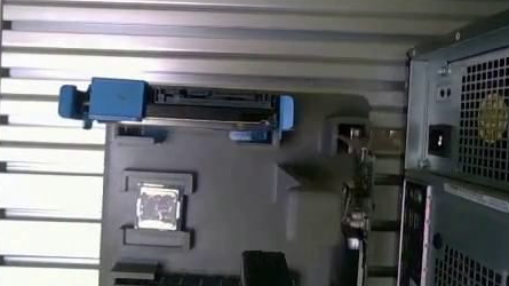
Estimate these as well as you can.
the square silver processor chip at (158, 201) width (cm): 3
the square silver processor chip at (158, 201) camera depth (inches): 14
